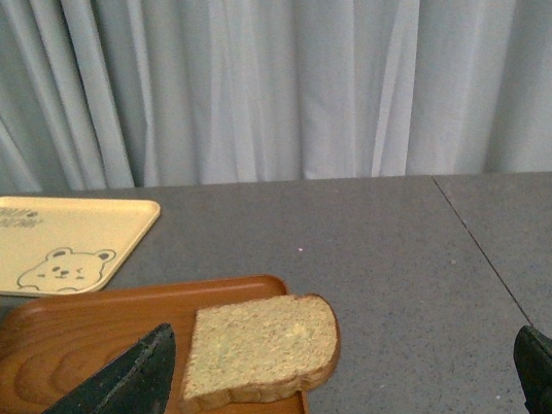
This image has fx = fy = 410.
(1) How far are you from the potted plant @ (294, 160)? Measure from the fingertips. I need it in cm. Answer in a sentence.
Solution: I don't see a potted plant.
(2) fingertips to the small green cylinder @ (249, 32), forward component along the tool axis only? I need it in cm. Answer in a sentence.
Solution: I'd need a view that shows the small green cylinder, and this one doesn't.
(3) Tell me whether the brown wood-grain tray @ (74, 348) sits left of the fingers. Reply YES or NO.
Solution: YES.
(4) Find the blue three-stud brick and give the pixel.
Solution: I can't answer that: there isn't a blue three-stud brick in the photo.
